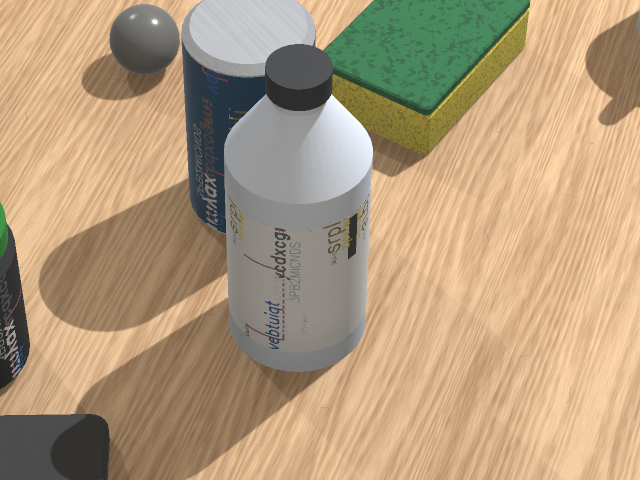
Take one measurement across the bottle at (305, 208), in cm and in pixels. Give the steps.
True span: about 6.8 cm
Edges: (225, 208), (370, 208)
Span in the image = 370 - 225 = 145 px
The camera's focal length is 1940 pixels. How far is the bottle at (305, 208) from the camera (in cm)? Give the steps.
Depth = focal length * true span / span in the image = 1940 * 6.8 / 145 = 91.0 cm
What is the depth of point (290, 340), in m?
0.942
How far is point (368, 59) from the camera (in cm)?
106.4
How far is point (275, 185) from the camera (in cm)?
87.2
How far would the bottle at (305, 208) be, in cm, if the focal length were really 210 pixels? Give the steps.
Depth = focal length * true span / span in the image = 210 * 6.8 / 145 = 9.8 cm
